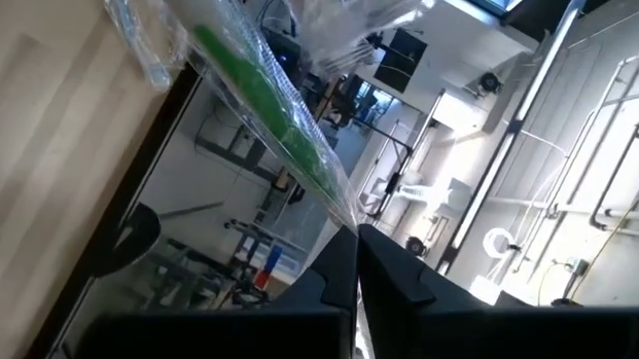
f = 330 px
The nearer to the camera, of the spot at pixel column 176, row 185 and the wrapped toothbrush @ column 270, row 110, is the wrapped toothbrush @ column 270, row 110.
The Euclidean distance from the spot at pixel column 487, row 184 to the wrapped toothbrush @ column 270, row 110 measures 3.1 metres.
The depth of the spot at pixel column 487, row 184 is 2.8 metres.
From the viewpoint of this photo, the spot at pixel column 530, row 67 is 4.6 metres away.
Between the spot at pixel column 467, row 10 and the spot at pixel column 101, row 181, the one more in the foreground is the spot at pixel column 101, row 181.
